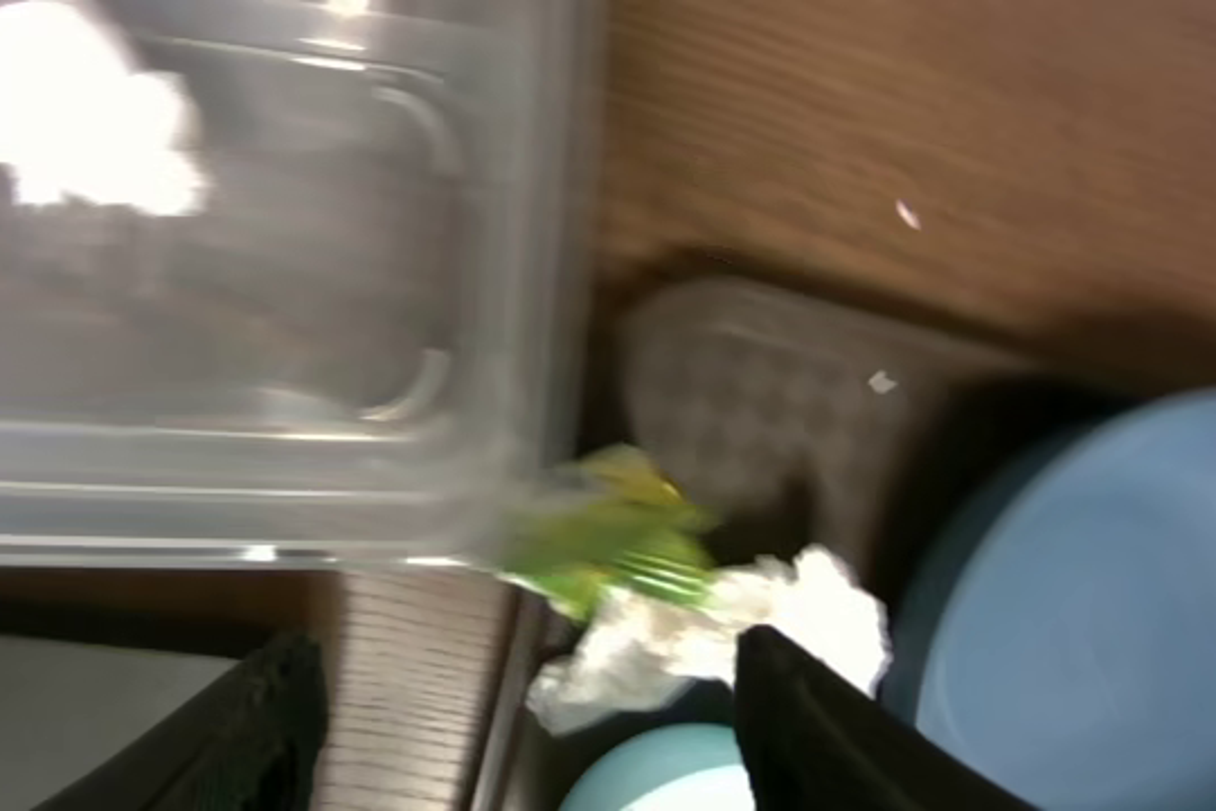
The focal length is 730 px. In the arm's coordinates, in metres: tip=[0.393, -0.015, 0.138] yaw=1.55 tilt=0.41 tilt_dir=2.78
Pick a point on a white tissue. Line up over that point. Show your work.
White tissue: at (654, 645)
Where the gripper would land: (452, 480)
Offset right in the image ≈ 0.062 m
Offset up in the image ≈ -0.050 m
Image right, in the arm's axes = (cos(yaw), sin(yaw)) = (cos(1.55), sin(1.55)) = (0.021, 1.000)
Image up, in the arm's axes = (-sin(yaw), cos(yaw)) = (-1.000, 0.021)
Move = offset right · image right + offset up · image up = 0.062 · (0.021, 1.000) + (-0.050) · (-1.000, 0.021) = (0.051, 0.061) m
Target = tip + move = (0.393, -0.015) + (0.051, 0.061) = (0.444, 0.046) m
Distance to move = √(0.051² + 0.061²) = 0.080 m
Lined up to begin with (within 0.02 m)? 0.080 ≥ 0.02, so no
